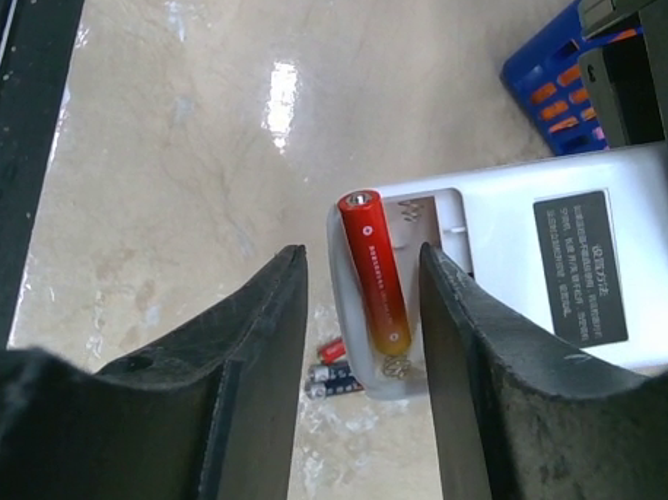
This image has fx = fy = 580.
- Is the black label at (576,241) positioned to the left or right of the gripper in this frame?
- right
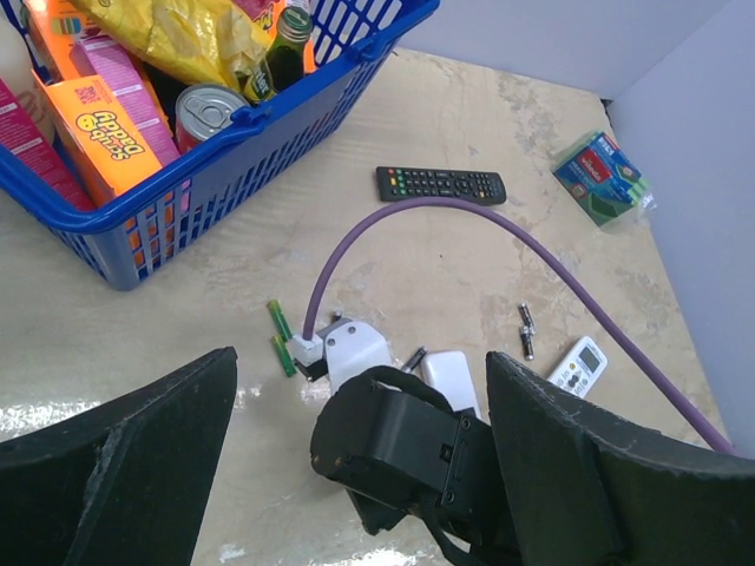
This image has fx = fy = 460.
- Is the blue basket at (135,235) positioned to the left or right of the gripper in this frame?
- left
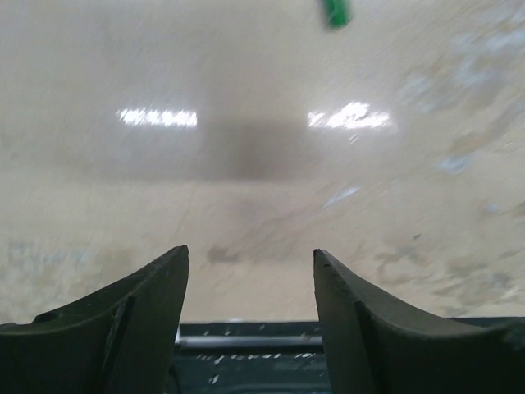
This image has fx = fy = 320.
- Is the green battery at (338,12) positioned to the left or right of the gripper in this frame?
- right
